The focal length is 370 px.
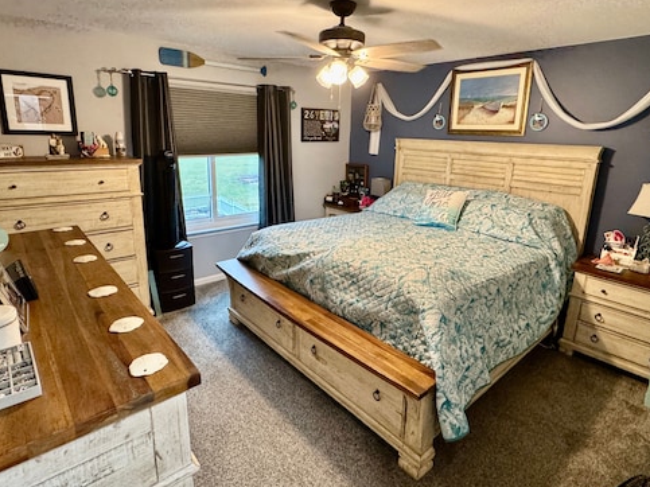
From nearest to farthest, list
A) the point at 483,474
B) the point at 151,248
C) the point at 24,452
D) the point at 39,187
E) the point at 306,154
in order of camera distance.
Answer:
the point at 24,452, the point at 483,474, the point at 39,187, the point at 151,248, the point at 306,154

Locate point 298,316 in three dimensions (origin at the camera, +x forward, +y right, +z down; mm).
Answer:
(2313, -159, 439)

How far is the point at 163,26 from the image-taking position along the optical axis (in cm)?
267

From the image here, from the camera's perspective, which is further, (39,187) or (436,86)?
(436,86)

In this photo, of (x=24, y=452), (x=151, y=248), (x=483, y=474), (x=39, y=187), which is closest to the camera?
(x=24, y=452)

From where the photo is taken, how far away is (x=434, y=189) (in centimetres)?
351

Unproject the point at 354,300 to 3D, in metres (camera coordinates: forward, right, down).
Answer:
(2.20, 0.18, 0.33)

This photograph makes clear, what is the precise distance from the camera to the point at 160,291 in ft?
10.9

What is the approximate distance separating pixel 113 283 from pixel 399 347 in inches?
53.3

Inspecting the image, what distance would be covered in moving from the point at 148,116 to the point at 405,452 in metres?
3.13

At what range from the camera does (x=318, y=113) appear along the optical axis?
436 cm

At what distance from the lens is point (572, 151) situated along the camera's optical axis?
2.85 metres

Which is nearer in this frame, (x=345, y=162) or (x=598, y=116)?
(x=598, y=116)

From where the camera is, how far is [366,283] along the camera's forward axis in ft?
7.12

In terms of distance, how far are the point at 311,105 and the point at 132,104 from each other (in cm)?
193

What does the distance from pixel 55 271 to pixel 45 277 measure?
0.22 ft

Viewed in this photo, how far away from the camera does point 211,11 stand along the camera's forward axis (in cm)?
226

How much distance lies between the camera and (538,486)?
1.80 metres

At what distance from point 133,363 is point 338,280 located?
1.46 m

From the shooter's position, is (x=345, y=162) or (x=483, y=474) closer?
(x=483, y=474)

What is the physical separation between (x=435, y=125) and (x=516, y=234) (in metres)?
1.60

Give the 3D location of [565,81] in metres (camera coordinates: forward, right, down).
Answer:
(2.88, 1.97, -1.33)

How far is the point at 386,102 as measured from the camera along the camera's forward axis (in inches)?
165
